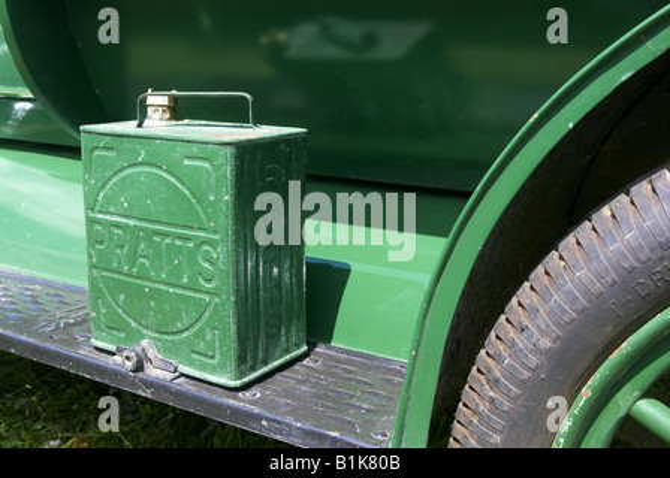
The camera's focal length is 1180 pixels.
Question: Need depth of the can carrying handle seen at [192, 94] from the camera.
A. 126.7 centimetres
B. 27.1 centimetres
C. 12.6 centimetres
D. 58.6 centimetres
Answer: A

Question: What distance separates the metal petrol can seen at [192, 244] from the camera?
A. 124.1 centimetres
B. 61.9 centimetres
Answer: A

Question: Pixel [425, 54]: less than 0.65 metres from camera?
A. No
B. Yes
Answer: A

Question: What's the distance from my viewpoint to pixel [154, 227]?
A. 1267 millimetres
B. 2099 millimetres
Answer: A

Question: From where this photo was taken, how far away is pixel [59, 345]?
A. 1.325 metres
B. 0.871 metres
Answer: A

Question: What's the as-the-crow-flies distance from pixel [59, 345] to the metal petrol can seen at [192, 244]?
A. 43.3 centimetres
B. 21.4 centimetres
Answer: B

